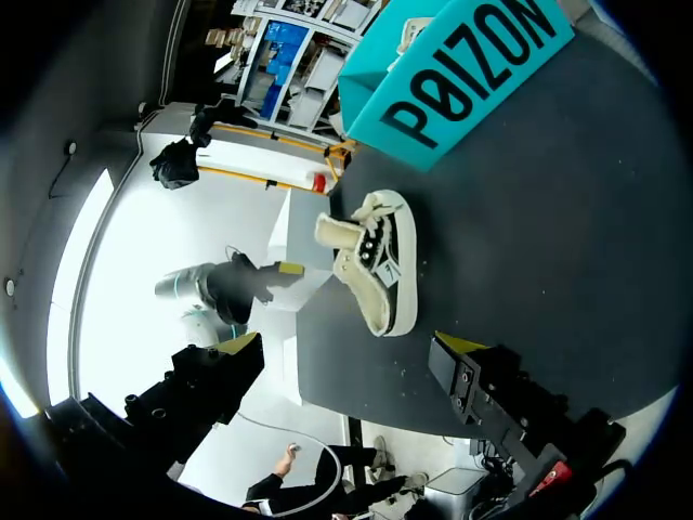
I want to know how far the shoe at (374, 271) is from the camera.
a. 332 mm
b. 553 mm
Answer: a
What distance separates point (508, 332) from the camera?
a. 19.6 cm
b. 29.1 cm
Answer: a
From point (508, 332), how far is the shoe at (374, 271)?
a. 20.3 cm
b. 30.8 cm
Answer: a
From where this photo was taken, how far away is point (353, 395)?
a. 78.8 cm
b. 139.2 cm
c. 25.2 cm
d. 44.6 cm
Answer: d
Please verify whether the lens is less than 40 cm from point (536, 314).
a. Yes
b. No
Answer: a
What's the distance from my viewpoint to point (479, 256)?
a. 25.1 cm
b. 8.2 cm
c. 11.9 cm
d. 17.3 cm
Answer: a
